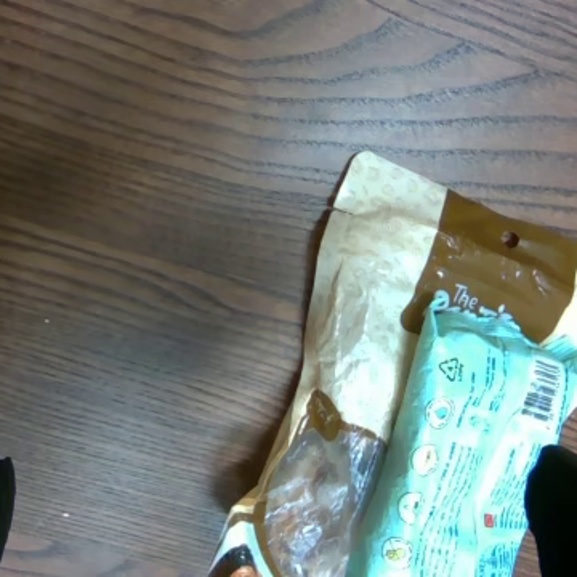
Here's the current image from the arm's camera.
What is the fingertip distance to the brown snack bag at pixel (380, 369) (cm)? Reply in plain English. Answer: The brown snack bag at pixel (380, 369) is located 12.8 centimetres from the end effector's fingertips.
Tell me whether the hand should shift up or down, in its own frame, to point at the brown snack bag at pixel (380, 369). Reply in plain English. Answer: In the end effector's frame, the vertical direction toward the brown snack bag at pixel (380, 369) is down.
